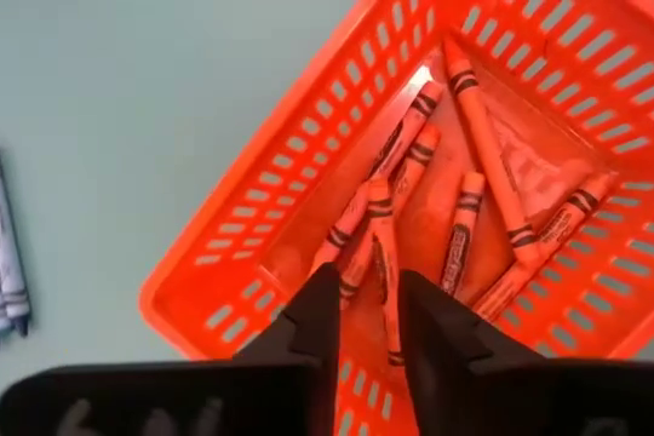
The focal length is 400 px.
### Please provide the x, y, z coordinates, in cm, of the orange crayon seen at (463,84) in a frame centered at the closed fingertips of the gripper and aligned with the camera (x right, y down, z forward).
(3.7, -6.7, 3.5)

